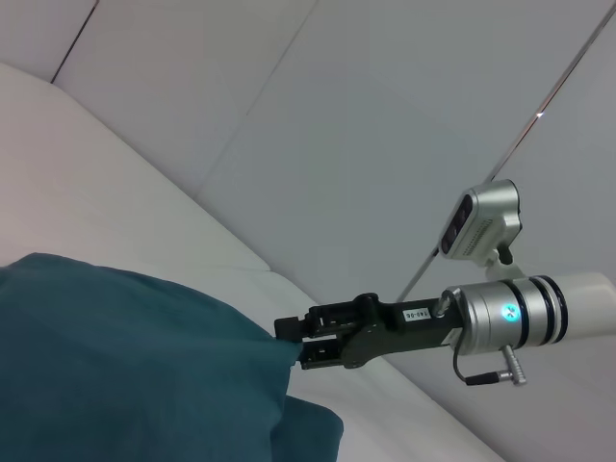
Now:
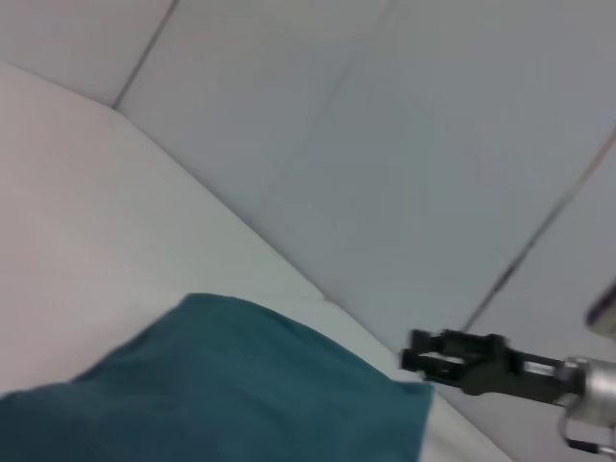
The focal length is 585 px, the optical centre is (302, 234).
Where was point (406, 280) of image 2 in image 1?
[350, 249]
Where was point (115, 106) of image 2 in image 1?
[52, 80]
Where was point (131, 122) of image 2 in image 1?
[68, 96]
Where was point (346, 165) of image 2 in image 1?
[289, 136]
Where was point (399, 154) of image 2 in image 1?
[341, 125]
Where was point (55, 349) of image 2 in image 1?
out of view
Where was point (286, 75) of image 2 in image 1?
[227, 46]
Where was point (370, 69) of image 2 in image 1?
[310, 40]
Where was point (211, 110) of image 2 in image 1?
[151, 82]
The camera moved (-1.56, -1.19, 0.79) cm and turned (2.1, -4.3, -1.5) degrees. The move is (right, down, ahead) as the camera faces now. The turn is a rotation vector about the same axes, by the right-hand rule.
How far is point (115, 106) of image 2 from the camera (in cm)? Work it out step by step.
In image 1: (52, 80)
Lens distortion: small
Corrected for the turn = (52, 80) rotated by (-2.1, 4.3, 1.5) degrees = (108, 101)
Shift in x = 108 - 115 = -7 px, too small to triangulate
Estimated depth ≈ 116.7 cm
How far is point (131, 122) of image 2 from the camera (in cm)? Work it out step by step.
In image 1: (68, 96)
Lens distortion: small
Corrected for the turn = (68, 96) rotated by (-2.1, 4.3, 1.5) degrees = (122, 116)
Shift in x = 122 - 131 = -9 px, too small to triangulate
Estimated depth ≈ 114.3 cm
